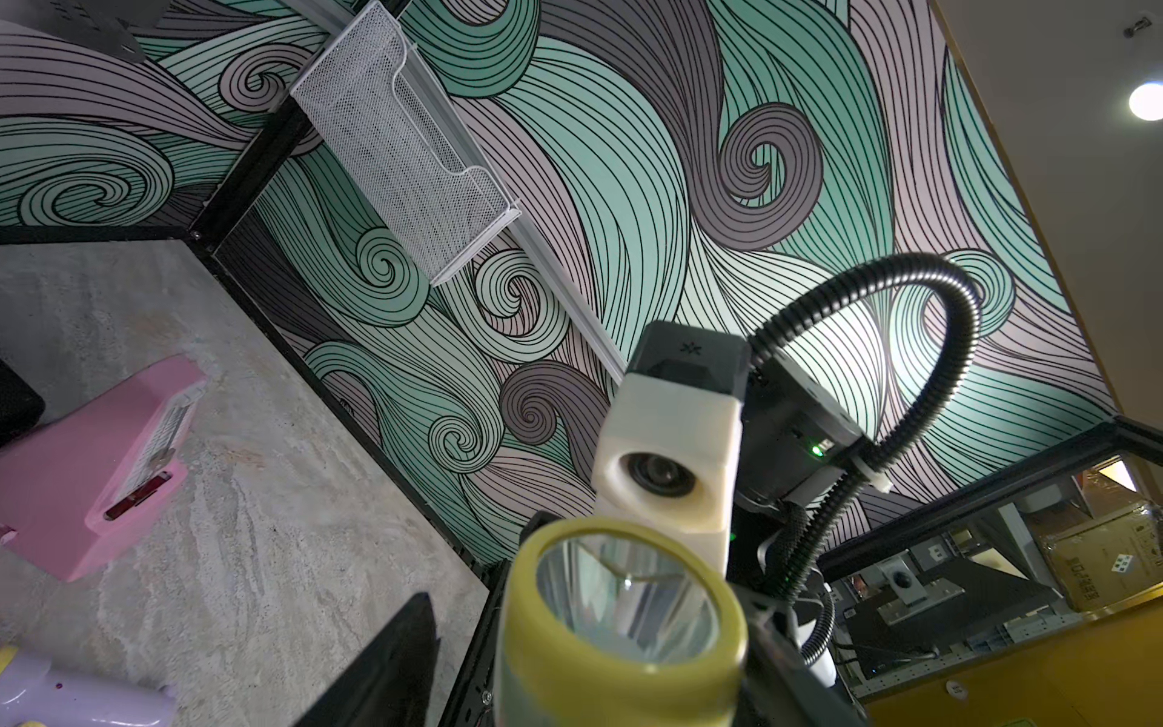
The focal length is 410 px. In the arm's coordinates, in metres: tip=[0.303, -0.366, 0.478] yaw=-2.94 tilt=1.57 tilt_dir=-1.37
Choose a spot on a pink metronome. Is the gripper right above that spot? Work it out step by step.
Pink metronome: pixel (94, 452)
Where the gripper would land: below the image
Gap right in the image: about -0.160 m
Gap up in the image: about 0.186 m
Image right, in the arm's axes = (cos(yaw), sin(yaw)) = (cos(-2.94), sin(-2.94)) = (-0.980, -0.200)
Image up, in the arm's axes = (-sin(yaw), cos(yaw)) = (0.200, -0.980)
Move = gap right * image right + gap up * image up = -0.160 * (-0.980, -0.200) + 0.186 * (0.200, -0.980) = (0.194, -0.150) m
Goal = tip + move = (0.303, -0.366) + (0.194, -0.150) = (0.497, -0.516) m
Distance to move = sqrt(0.194^2 + (-0.150)^2) = 0.245 m
Lined up (within 0.02 m)? 0.245 >= 0.02, so no
